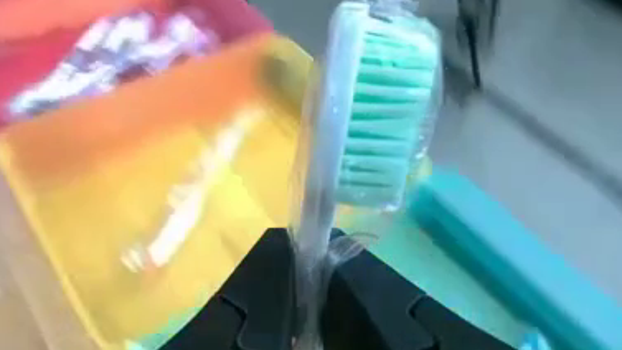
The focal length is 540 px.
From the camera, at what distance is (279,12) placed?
219.6cm

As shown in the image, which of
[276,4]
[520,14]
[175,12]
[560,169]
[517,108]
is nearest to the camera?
[175,12]

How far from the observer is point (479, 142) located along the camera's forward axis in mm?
1806

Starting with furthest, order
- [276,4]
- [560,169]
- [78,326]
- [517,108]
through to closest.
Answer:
1. [276,4]
2. [517,108]
3. [560,169]
4. [78,326]

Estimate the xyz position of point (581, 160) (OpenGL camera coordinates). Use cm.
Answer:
(87.3, 4.8, -182.3)

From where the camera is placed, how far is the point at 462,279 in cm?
40.1

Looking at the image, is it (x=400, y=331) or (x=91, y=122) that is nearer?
(x=400, y=331)

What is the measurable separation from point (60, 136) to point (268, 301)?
1.160 ft

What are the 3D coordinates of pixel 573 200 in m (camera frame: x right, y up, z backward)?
(0.786, -0.075, -1.698)

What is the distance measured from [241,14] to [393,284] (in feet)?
1.46

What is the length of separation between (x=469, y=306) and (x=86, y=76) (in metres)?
0.37

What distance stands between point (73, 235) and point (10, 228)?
0.05 meters

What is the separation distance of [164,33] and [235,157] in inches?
6.19

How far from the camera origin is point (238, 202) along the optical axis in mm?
417

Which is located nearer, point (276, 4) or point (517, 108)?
point (517, 108)

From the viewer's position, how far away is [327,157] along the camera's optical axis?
0.09 meters

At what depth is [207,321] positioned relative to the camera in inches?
2.65

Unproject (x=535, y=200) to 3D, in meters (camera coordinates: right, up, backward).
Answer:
(0.666, -0.075, -1.674)

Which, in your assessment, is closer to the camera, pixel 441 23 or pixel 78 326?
pixel 78 326

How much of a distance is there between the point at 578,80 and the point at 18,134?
218.9 cm

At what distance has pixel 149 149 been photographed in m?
0.44

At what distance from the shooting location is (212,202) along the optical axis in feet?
1.36

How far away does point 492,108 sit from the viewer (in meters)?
1.94
